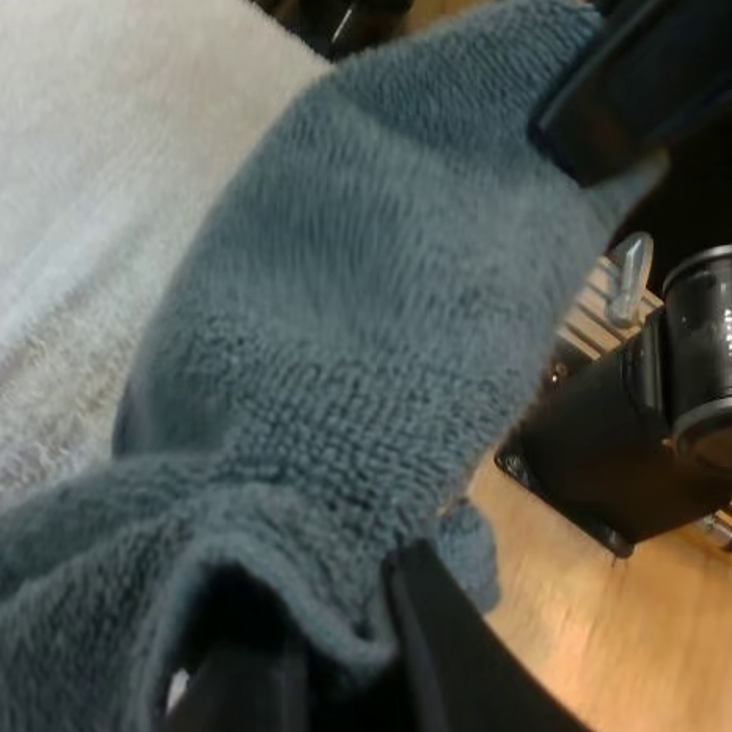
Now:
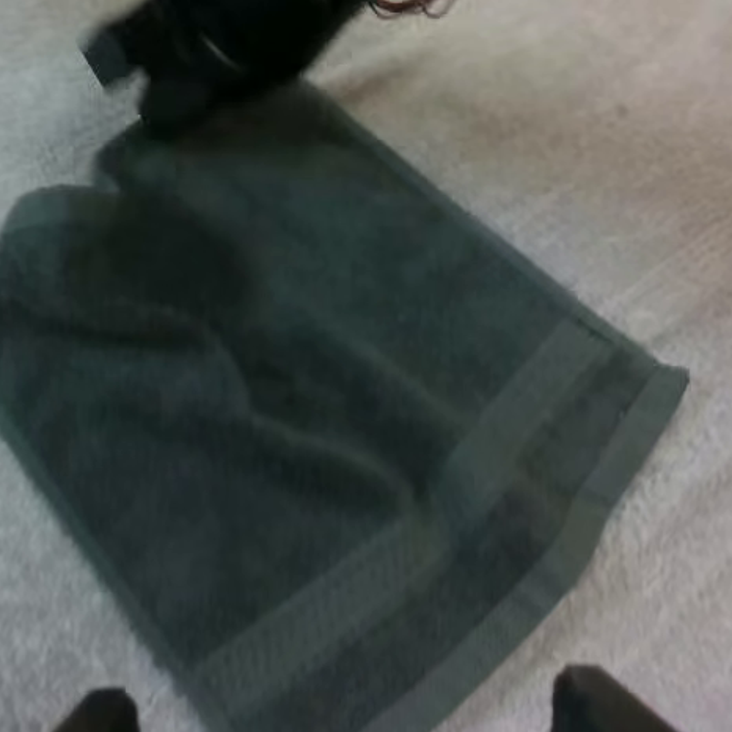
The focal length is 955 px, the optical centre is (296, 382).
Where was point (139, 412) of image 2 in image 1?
out of view
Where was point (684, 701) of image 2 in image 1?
out of view
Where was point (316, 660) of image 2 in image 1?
out of view
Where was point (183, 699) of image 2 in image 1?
out of view
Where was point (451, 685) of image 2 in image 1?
out of view
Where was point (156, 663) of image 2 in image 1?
out of view
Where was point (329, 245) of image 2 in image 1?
out of view
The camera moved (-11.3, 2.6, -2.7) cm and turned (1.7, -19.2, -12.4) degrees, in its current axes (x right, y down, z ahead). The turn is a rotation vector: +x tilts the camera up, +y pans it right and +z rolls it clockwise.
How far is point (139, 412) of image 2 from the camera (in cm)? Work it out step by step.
Match in image 1: out of view, so can't triangulate
Estimated depth ≈ 37.8 cm
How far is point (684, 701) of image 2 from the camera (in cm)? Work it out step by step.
Match in image 1: out of view, so can't triangulate
Estimated depth ≈ 38.5 cm
